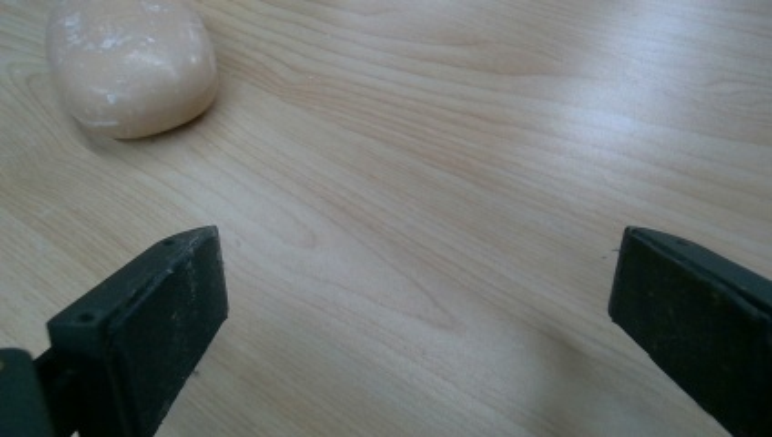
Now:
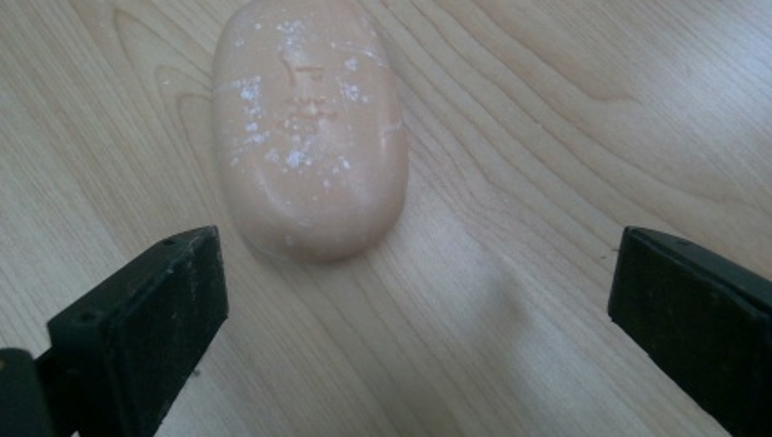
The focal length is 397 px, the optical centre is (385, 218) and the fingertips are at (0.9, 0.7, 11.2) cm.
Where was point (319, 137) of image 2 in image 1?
[127, 29]
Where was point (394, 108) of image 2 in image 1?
[192, 15]
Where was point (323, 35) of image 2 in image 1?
out of view
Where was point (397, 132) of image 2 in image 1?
[200, 30]
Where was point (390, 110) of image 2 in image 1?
[188, 15]
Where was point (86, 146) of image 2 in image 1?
out of view
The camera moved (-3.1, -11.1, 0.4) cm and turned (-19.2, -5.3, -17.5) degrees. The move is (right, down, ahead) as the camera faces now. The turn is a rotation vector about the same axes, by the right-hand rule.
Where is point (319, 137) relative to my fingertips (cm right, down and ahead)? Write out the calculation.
In image 1: (127, 29)
Lens distortion: small
With the camera's turn undone = (127, 29) rotated by (19.2, 5.3, 17.5) degrees = (215, -245)
Disparity in y = -245 - 137 = -382 px
Pixels from centre = -245 - 218 = -463 px
Depth = (focal length * move down - pixels from centre * move ahead) / disparity = (397 * (-11.1) - (-463) * 0.4) / (-382) = (-4406.7 - (-185.2)) / (-382) = -4221.5 / (-382) = 11.1 cm
Right of the camera = (x - centre x) * depth / focal length = (319 - 385) * 11.1 / 397 = -1.8 cm
Down from the camera = (y - centre y) * depth / focal length = (137 - 218) * 11.1 / 397 = -2.3 cm
From the fingertips = (right, down, depth) - fingertips = (-1.8, -2.3, 11.1) - (0.9, 0.7, 11.2) = (-2.7, -3.0, -0.1) cm
Is that point where the fingertips would close? no
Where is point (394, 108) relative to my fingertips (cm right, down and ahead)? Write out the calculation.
In image 1: (192, 15)
Lens distortion: small
With the camera's turn undone = (192, 15) rotated by (19.2, 5.3, 17.5) degrees = (295, -246)
Disparity in y = -246 - 108 = -354 px
Pixels from centre = -246 - 218 = -464 px
Depth = (focal length * move down - pixels from centre * move ahead) / disparity = (397 * (-11.1) - (-464) * 0.4) / (-354) = (-4406.7 - (-185.6)) / (-354) = -4221.1 / (-354) = 11.9 cm
Right of the camera = (x - centre x) * depth / focal length = (394 - 385) * 11.9 / 397 = 0.3 cm
Down from the camera = (y - centre y) * depth / focal length = (108 - 218) * 11.9 / 397 = -3.3 cm
From the fingertips = (right, down, depth) - fingertips = (0.3, -3.3, 11.9) - (0.9, 0.7, 11.2) = (-0.6, -4.0, 0.7) cm
Is that point where the fingertips would close? no
